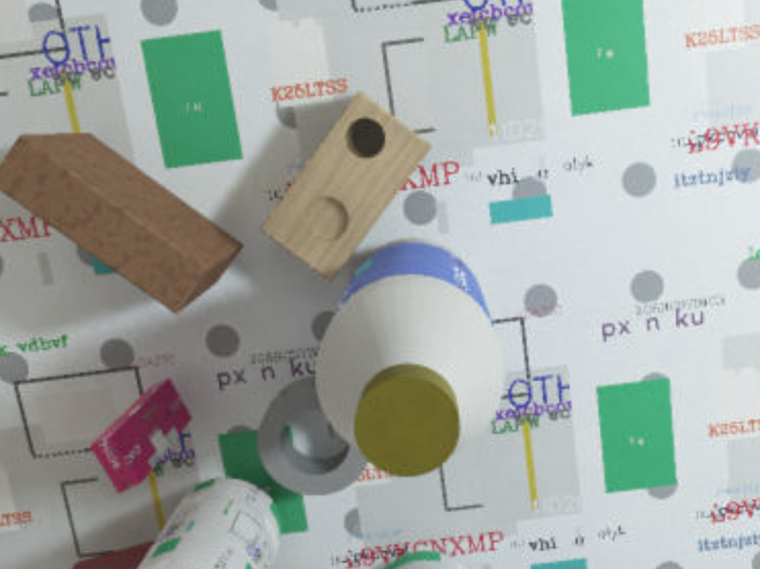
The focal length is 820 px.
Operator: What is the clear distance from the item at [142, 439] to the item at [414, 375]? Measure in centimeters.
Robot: 9
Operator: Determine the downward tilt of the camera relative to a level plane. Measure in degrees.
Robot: 78
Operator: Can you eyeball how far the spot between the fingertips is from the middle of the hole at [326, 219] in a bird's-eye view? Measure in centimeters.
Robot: 7
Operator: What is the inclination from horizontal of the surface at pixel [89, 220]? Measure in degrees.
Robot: 0
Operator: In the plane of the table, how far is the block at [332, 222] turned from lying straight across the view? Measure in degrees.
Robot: 54
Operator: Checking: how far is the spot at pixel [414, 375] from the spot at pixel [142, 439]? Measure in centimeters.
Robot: 16
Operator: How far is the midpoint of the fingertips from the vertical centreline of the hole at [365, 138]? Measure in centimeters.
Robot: 8
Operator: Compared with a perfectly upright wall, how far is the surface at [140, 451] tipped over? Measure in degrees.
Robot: 0
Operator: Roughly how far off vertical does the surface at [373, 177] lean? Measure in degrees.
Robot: 90
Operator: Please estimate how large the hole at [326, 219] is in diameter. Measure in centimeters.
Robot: 2
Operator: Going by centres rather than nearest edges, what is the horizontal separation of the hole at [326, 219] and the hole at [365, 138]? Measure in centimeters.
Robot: 4
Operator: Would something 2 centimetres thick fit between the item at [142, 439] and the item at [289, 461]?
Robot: Yes
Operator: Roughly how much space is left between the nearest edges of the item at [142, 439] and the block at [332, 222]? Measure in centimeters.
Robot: 9
